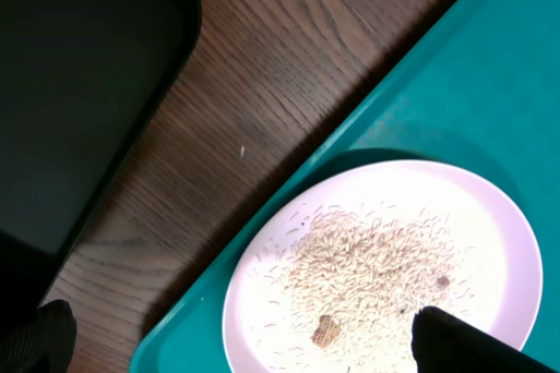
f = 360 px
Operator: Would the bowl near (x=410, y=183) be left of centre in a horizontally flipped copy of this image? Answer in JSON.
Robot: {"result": "yes"}
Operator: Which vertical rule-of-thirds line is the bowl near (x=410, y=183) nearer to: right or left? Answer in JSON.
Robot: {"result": "right"}
